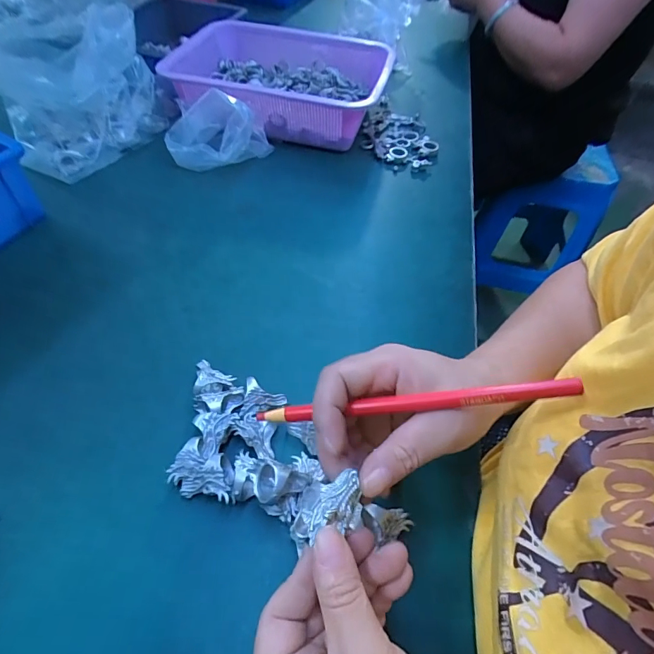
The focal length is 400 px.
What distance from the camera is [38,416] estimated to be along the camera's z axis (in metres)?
0.32

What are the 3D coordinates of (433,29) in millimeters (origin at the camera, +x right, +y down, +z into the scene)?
(177, -496, 668)

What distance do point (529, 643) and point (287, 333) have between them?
27.7 centimetres

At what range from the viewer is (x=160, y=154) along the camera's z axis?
0.56 metres

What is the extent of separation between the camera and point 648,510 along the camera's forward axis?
155 millimetres

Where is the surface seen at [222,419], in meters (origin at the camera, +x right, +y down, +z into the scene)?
(-0.080, 0.071, 0.305)

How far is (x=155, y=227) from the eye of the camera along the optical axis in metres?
0.46

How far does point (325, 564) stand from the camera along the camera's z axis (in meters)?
0.18

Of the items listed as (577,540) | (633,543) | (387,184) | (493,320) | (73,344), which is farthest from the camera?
(493,320)

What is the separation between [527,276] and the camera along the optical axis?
3.725ft

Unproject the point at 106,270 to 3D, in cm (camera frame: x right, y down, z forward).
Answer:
(-23.4, -5.9, 42.5)

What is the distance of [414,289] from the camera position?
42.2 centimetres

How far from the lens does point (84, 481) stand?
0.29 metres

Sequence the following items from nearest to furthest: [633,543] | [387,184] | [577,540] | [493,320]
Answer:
[633,543] < [577,540] < [387,184] < [493,320]

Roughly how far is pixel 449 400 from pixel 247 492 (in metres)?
0.16

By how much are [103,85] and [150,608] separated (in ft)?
2.01

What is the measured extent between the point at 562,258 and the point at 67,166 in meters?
1.14

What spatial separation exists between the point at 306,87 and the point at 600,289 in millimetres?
523

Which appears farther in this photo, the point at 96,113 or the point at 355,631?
the point at 96,113

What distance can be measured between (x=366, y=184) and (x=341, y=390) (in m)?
0.38

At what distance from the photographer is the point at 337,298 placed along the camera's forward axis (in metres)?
0.41

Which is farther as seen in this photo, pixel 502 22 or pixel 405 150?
pixel 502 22
